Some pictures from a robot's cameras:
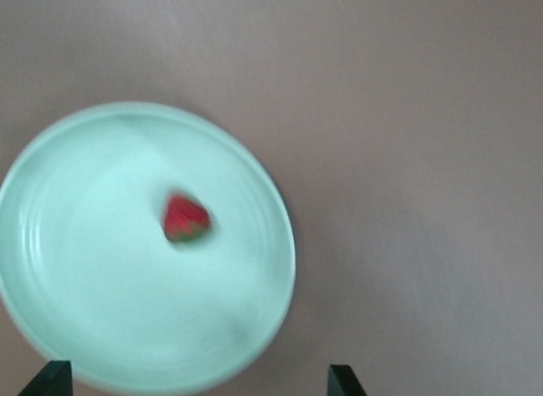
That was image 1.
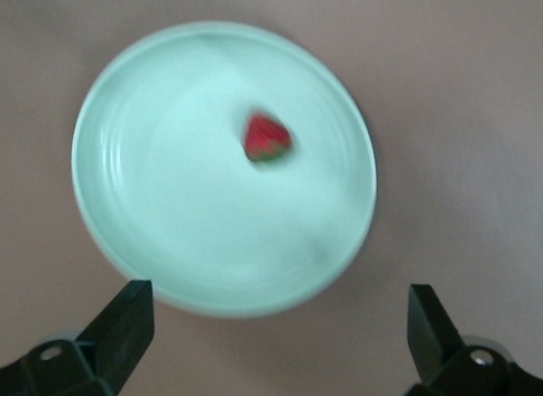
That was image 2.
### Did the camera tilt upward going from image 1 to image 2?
No

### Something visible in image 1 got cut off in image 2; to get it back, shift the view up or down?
Up

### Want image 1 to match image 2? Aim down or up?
Down

